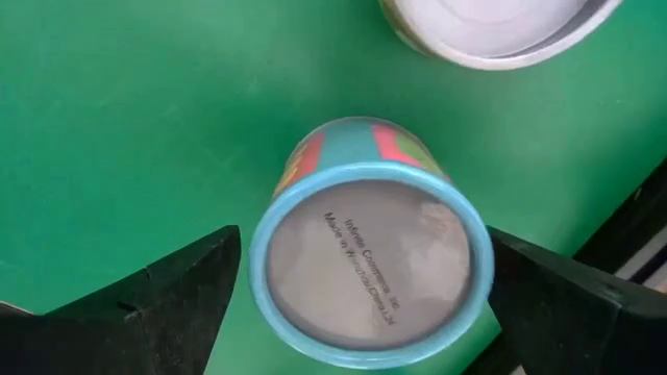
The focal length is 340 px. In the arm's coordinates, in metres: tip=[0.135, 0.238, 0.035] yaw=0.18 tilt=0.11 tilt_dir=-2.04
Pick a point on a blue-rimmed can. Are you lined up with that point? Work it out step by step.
Blue-rimmed can: at (372, 259)
Going straight down, the gripper lands at: (364, 242)
Error right in the picture ≈ 0.002 m
Error up in the picture ≈ 0.005 m (measured in the arm's xy plane; from this camera angle, the point appears below the landing spot)
Picture right, in the arm's axes = (cos(yaw), sin(yaw)) = (cos(0.18), sin(0.18)) = (0.984, 0.179)
Picture up, in the arm's axes = (-sin(yaw), cos(yaw)) = (-0.179, 0.984)
Move = error right * picture right + error up * picture up = 0.002 * (0.984, 0.179) + 0.005 * (-0.179, 0.984) = (0.001, 0.005) m
New position = tip + move = (0.135, 0.238) + (0.001, 0.005) = (0.136, 0.243) m
Distance to move = sqrt(0.001^2 + 0.005^2) = 0.005 m
Lined up (within 0.02 m)? 0.005 < 0.02, so yes
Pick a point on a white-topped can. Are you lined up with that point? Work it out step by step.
White-topped can: at (500, 25)
Going straight down, the gripper lands at: (364, 242)
Error right in the picture ≈ 0.036 m
Error up in the picture ≈ 0.064 m
Picture right, in the arm's axes = (cos(yaw), sin(yaw)) = (cos(0.18), sin(0.18)) = (0.984, 0.179)
Picture up, in the arm's axes = (-sin(yaw), cos(yaw)) = (-0.179, 0.984)
Move = error right * picture right + error up * picture up = 0.036 * (0.984, 0.179) + 0.064 * (-0.179, 0.984) = (0.024, 0.069) m
New position = tip + move = (0.135, 0.238) + (0.024, 0.069) = (0.159, 0.307) m
Distance to move = sqrt(0.024^2 + 0.069^2) = 0.073 m
Lined up (within 0.02 m)? 0.073 >= 0.02, so no
